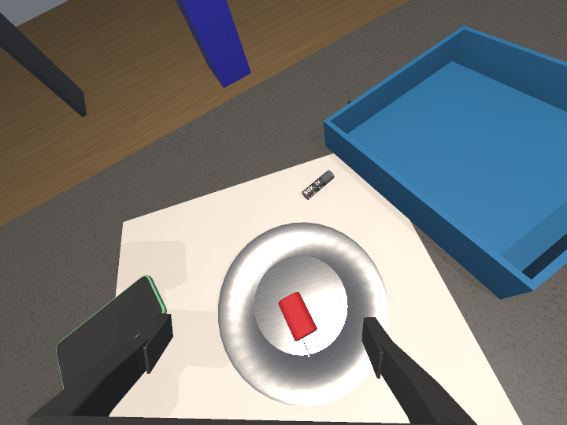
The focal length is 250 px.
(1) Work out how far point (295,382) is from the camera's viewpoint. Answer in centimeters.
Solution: 24.7 centimeters.
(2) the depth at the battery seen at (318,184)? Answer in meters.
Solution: 0.343 meters.
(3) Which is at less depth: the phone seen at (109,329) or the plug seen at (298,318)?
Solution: The plug.
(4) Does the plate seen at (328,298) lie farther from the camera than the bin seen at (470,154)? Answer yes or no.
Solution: No.
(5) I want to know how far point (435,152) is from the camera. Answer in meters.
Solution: 0.340 meters.
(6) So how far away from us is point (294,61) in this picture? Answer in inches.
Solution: 59.8 inches.
